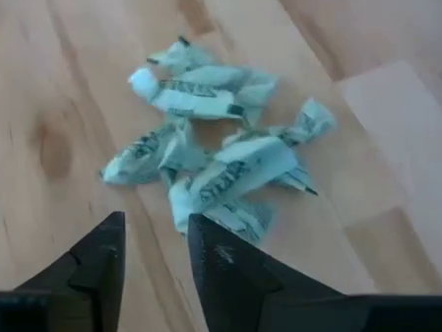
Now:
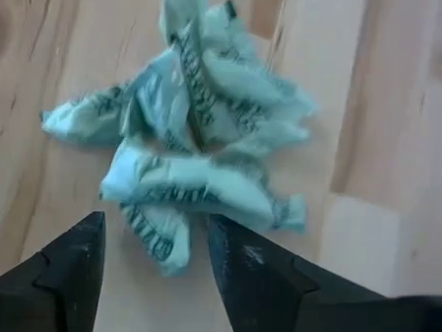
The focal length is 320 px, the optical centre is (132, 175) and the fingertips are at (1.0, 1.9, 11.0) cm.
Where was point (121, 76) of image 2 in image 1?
[144, 129]
